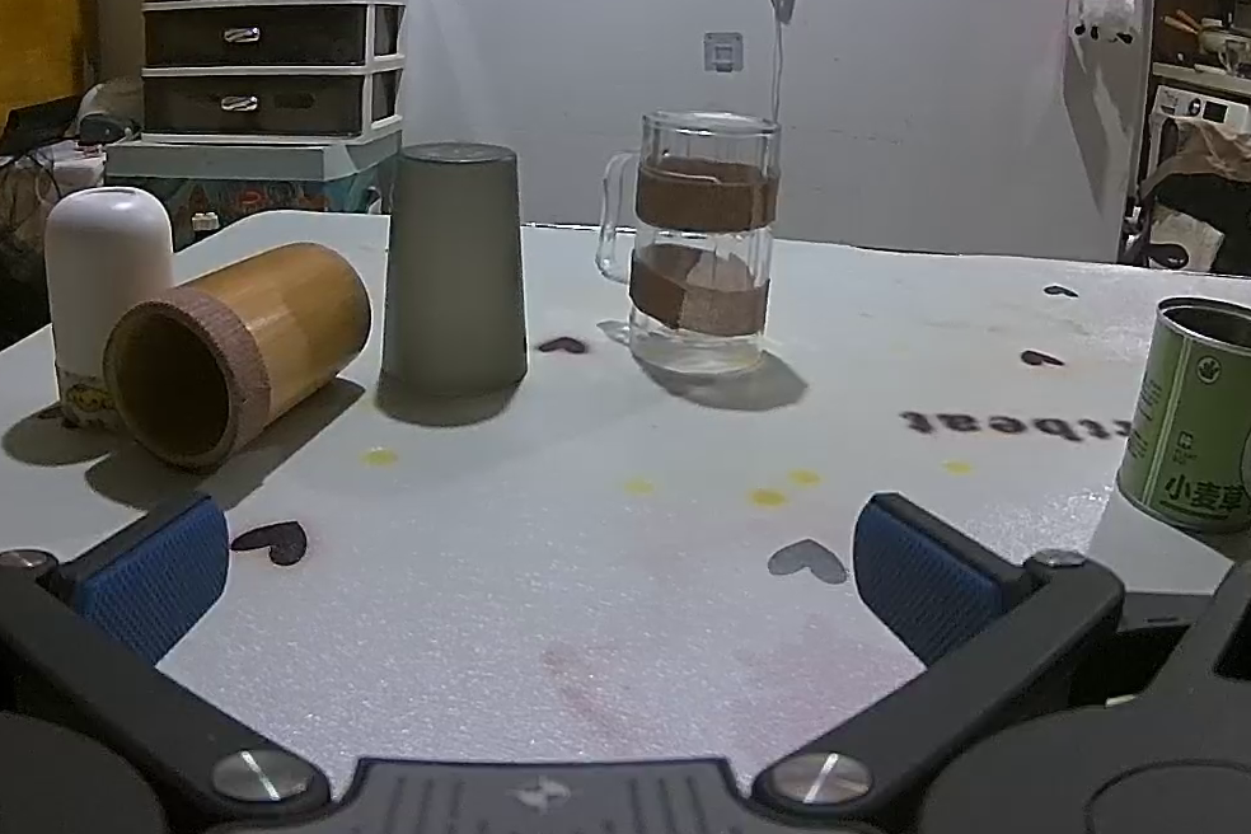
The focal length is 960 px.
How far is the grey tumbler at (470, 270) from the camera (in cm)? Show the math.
True span: about 6.5 cm
Opposite edges: (387, 270), (521, 270)
Apparent span = 521 - 387 = 134 px
Distance from the camera = focal length * true span / apparent span = 960 * 6.5 / 134 = 46.6 cm
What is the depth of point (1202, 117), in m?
2.445
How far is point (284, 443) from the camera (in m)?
0.395
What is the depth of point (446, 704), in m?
0.245
